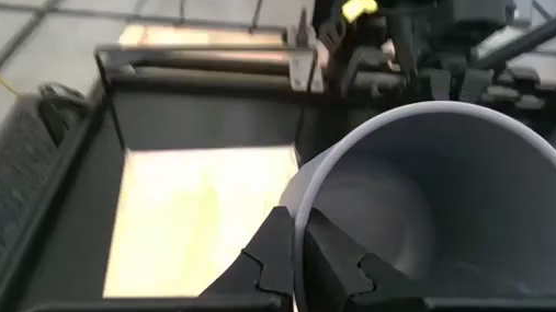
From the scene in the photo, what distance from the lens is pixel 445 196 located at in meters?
0.139

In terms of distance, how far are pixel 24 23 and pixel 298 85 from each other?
2.258m

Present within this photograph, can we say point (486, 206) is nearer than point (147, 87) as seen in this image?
Yes

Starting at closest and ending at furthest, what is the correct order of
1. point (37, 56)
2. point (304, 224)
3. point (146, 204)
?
point (304, 224) < point (146, 204) < point (37, 56)

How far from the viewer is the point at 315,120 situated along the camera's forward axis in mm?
524

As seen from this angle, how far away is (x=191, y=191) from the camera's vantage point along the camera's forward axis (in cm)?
37.7

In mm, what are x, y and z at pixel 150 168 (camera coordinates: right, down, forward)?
(-143, 14, 391)

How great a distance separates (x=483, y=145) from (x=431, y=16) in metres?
0.286

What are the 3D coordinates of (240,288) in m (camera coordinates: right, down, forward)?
(-0.006, 0.023, 0.059)

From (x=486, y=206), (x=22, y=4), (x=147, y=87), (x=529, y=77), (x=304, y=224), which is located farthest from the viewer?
(x=22, y=4)

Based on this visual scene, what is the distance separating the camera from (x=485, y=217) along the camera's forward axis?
0.127 metres

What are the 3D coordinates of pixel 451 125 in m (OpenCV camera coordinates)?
(0.052, -0.009, 0.109)

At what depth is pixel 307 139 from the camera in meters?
0.497

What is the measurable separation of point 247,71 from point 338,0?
6.80 inches

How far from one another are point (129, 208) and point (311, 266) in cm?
31.4

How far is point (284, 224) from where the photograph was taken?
9.0cm

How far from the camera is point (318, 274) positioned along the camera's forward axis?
0.078 m

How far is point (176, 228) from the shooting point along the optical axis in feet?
1.127

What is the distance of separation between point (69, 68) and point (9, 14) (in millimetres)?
721

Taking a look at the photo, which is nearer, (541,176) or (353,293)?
(353,293)

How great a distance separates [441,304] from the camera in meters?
0.035

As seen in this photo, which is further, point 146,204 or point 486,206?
point 146,204

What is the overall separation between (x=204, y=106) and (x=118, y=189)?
17.5cm
